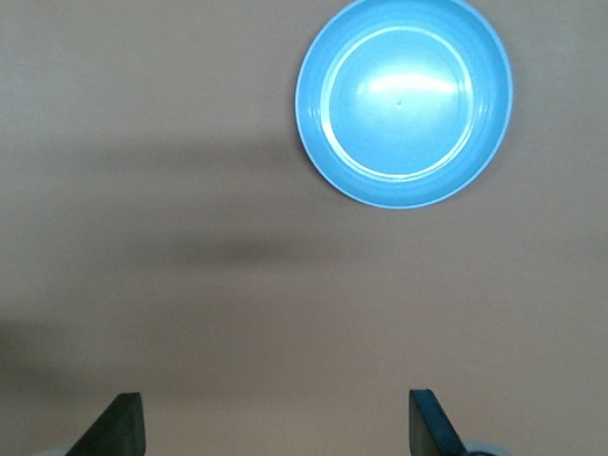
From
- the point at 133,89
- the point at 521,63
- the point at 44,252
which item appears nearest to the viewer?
the point at 521,63

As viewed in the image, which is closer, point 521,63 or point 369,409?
point 521,63

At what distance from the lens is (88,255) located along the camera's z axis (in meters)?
0.50

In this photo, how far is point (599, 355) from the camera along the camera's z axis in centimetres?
48.0

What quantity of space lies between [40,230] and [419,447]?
1.618 ft

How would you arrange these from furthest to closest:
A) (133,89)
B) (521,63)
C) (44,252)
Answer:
(44,252)
(133,89)
(521,63)

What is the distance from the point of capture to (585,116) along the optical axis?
42.0 cm

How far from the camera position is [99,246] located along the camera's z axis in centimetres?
49.7

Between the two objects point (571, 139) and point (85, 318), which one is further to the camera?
point (85, 318)

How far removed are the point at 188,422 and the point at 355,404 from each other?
0.673 feet

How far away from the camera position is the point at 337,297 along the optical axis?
1.605 ft

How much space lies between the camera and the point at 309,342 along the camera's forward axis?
0.51m

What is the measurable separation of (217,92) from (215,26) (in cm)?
6.1

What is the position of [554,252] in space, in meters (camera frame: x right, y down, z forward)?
(0.256, 0.025, 0.455)

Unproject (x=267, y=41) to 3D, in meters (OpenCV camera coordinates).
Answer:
(-0.034, -0.177, 0.429)

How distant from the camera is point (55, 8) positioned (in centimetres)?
43.7

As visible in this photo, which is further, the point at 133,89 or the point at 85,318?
the point at 85,318

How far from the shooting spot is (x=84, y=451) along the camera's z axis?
0.373ft

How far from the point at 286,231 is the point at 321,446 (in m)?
0.27

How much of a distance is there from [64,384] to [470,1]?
611 mm

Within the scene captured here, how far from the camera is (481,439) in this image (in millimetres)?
519

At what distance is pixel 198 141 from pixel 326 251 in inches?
6.78

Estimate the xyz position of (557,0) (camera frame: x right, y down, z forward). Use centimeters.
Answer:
(22.5, -20.2, 39.8)
